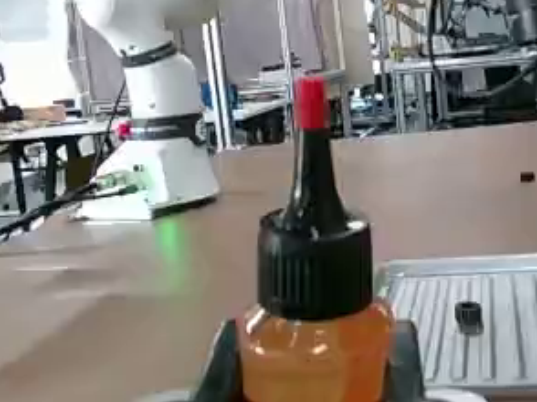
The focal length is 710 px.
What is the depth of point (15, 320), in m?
0.699
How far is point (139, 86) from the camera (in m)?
1.121
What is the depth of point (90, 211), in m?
1.124
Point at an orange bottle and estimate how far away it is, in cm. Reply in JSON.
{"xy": [316, 335], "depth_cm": 12.6}
